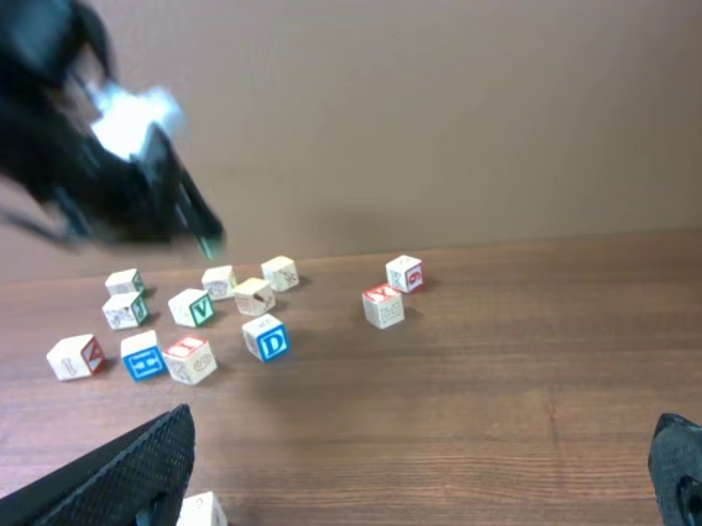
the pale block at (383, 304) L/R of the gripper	left
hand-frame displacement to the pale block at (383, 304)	left 4.0 centimeters, down 16.0 centimeters and forward 33.3 centimeters
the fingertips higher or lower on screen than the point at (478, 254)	lower
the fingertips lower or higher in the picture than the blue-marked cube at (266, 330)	lower
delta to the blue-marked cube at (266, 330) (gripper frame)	left 14.6 centimeters, down 16.8 centimeters and forward 29.8 centimeters
